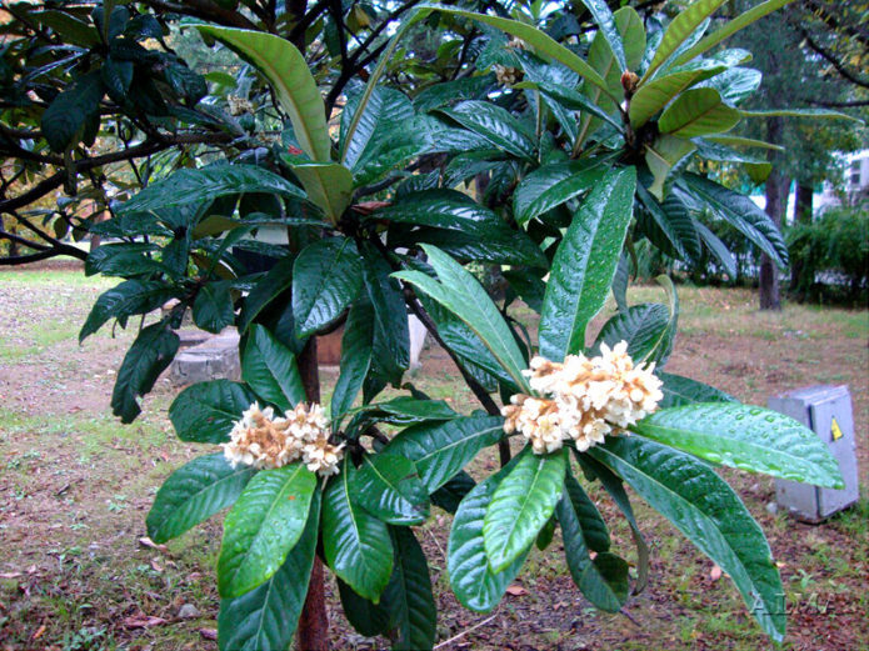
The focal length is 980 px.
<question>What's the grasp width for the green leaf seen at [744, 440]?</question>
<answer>about 57 mm</answer>
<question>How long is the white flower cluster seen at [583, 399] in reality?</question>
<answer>about 149 mm</answer>
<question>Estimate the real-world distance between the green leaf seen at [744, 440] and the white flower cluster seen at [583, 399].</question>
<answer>about 153 mm</answer>
